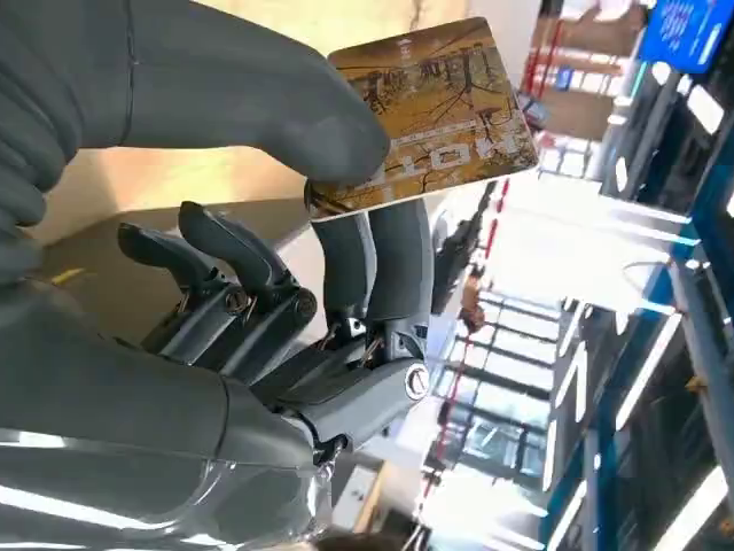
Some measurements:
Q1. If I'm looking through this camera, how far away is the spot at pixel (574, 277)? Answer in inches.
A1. 151.0 inches

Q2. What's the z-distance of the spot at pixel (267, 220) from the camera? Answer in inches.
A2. 15.0 inches

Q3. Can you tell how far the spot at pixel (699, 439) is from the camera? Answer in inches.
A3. 114.0 inches

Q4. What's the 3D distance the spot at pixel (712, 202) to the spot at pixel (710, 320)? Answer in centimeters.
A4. 98.7 centimeters

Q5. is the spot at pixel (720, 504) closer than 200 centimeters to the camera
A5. Nope

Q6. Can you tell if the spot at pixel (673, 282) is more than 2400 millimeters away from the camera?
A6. Yep

